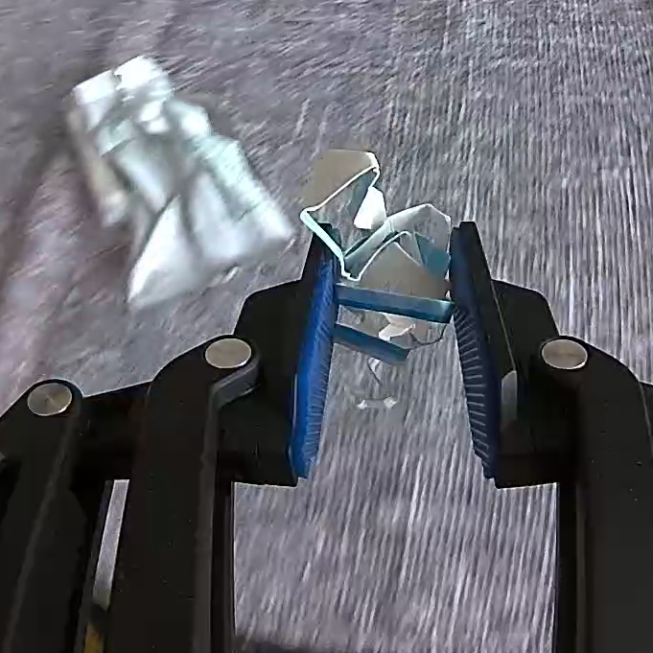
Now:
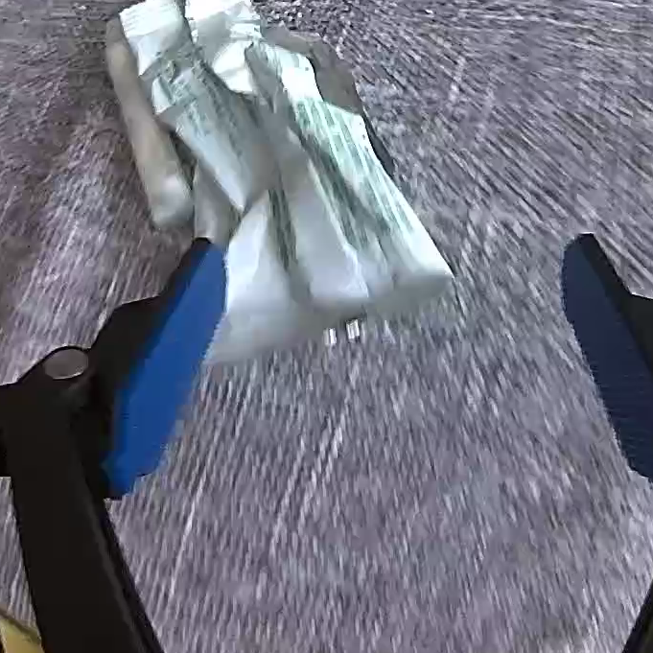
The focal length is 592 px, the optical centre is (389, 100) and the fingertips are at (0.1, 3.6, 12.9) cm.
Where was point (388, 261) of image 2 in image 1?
[252, 231]
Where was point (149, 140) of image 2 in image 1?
[99, 172]
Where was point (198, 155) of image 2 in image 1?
[132, 177]
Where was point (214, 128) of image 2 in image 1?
[142, 158]
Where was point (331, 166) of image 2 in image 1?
[214, 174]
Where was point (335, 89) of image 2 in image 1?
[220, 128]
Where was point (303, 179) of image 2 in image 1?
[197, 184]
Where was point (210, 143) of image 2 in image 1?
[140, 168]
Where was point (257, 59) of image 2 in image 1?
[168, 111]
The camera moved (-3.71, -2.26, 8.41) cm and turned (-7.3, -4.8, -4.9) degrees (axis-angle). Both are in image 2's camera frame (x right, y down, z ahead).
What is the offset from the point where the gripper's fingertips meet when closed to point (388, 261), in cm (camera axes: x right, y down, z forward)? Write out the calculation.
Same point in image 1: (252, 231)
Lens distortion: small
Without the rotation = (252, 231) rotated by (7.3, 4.8, 4.9) degrees = (298, 143)
Parallax in y = 143 - 261 = -118 px
Pixels from centre = 143 - 100 = 43 px
Depth = (focal length * move down - pixels from centre * move ahead) / parallax = (592 * (-2.26) - 43 * 8.41) / (-118) = (-1337.92 - 361.63) / (-118) = -1699.55 / (-118) = 14.4 cm
Right of the camera = (x - centre x) * depth / focal length = (388 - 389) * 14.4 / 592 = 0.0 cm
Down from the camera = (y - centre y) * depth / focal length = (261 - 100) * 14.4 / 592 = 3.9 cm
From the fingertips = (right, down, depth) - fingertips = (0.0, 3.9, 14.4) - (0.1, 3.6, 12.9) = (-0.1, 0.3, 1.5) cm
Would closing now pinch that exact spot? maybe
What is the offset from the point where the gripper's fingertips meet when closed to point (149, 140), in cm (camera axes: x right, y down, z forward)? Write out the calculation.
Same point in image 1: (99, 172)
Lens distortion: large, but it has little effect on this depth
Without the rotation = (99, 172) rotated by (7.3, 4.8, 4.9) degrees = (158, 73)
Parallax in y = 73 - 140 = -67 px
Pixels from centre = 73 - 100 = -27 px
Depth = (focal length * move down - pixels from centre * move ahead) / parallax = (592 * (-2.26) - (-27) * 8.41) / (-67) = (-1337.92 - (-227.07)) / (-67) = -1110.85 / (-67) = 16.6 cm
Right of the camera ≈ -7.2 cm
Down from the camera ≈ 1.2 cm
From the fingertips = (right, down, depth) - fingertips = (-7.2, 1.2, 16.6) - (0.1, 3.6, 12.9) = (-7.3, -2.4, 3.7) cm
Would closing now pinch that exact spot? no
